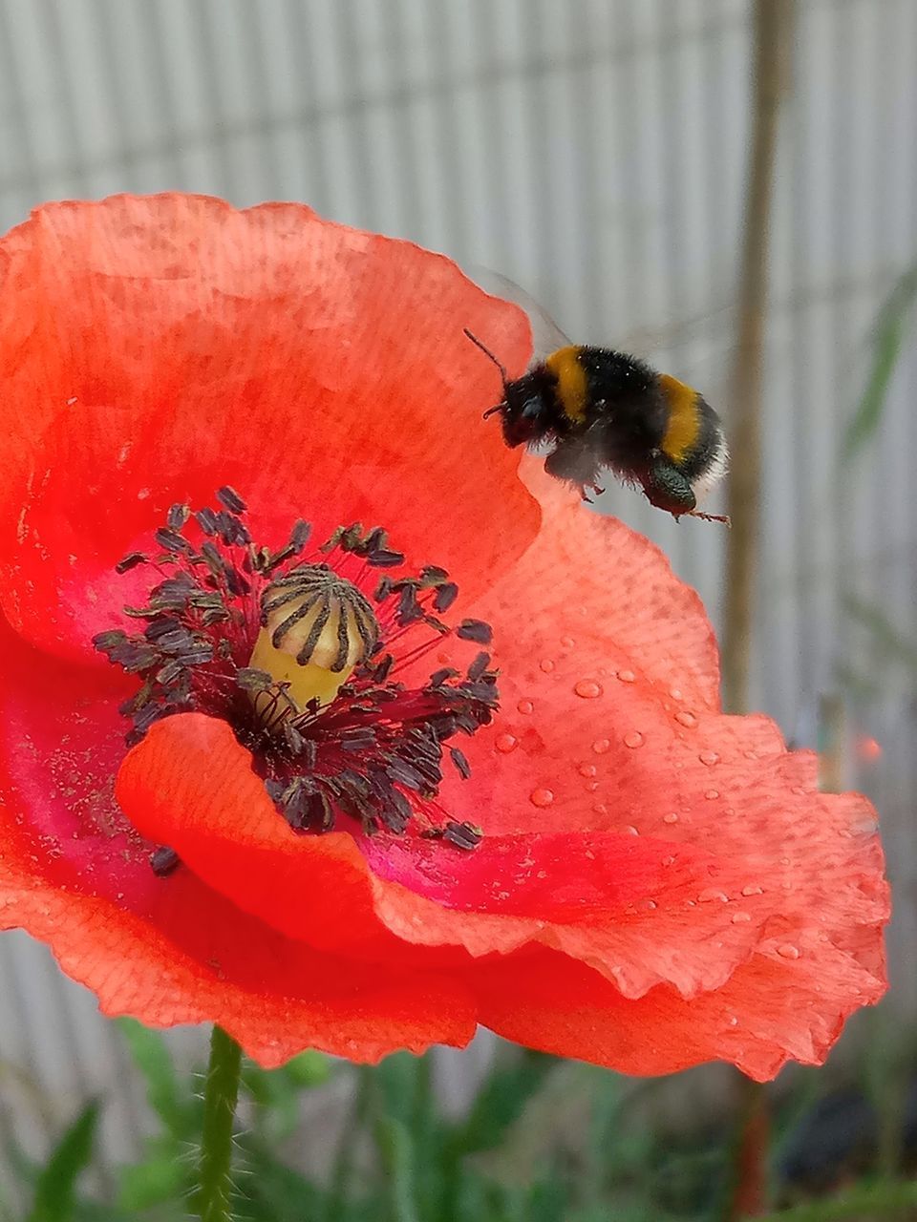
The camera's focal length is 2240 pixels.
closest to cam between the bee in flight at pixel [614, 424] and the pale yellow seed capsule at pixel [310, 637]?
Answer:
The pale yellow seed capsule.
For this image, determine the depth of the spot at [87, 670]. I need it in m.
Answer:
About 0.155m.
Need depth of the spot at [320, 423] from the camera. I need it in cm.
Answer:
About 16.4cm.
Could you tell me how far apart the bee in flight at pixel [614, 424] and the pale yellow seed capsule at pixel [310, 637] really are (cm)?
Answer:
About 3.7cm.
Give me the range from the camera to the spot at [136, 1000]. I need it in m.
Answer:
About 0.124m.
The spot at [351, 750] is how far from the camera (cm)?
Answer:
About 16.0cm.
